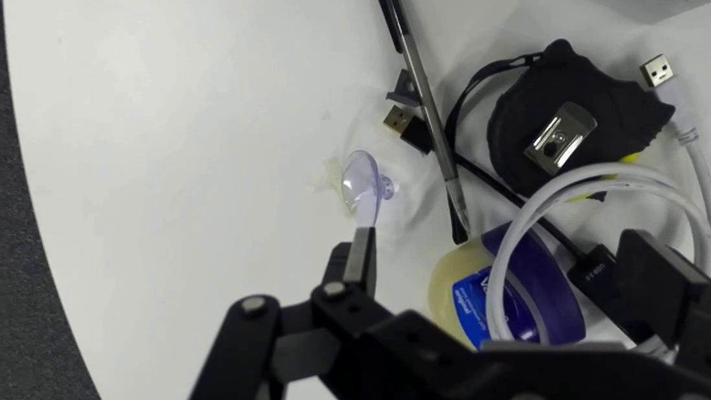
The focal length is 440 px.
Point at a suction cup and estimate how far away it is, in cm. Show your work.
Position in the image: (366, 186)
Edges: (344, 163), (379, 208)
Span in pixels = √((379 - 344)² + (208 - 163)²) = 57 px
Actual span ≈ 3.3 cm
Distance from the camera = focal length × actual span / span in pixels = 440 × 3.3 / 57 = 25.5 cm
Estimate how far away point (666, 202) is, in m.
0.243
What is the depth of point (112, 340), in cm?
30.3
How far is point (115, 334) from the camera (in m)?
0.301
